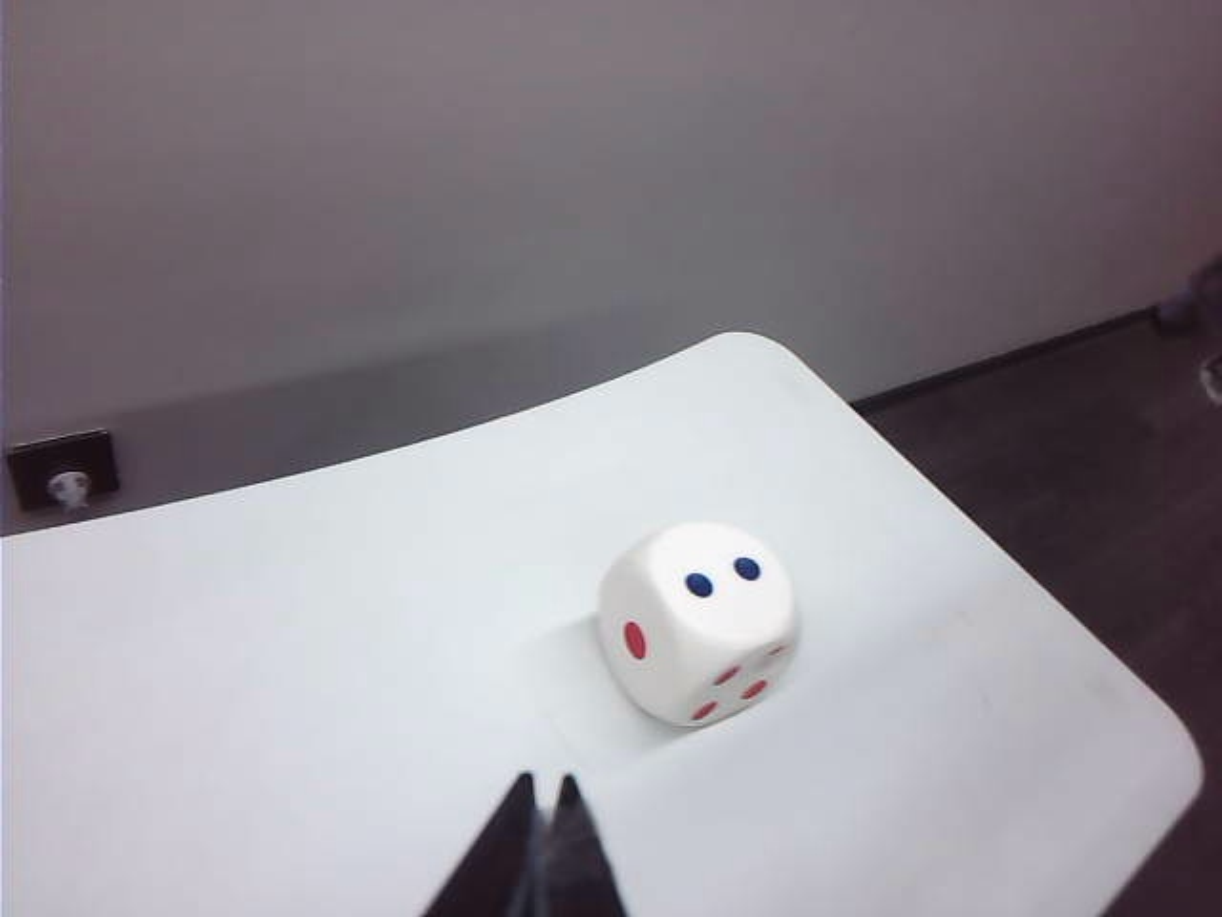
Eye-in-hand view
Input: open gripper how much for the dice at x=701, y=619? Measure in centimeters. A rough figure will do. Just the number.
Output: 11
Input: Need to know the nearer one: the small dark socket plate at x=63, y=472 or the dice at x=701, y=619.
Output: dice
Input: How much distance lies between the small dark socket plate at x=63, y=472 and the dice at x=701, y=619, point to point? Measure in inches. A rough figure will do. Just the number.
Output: 29
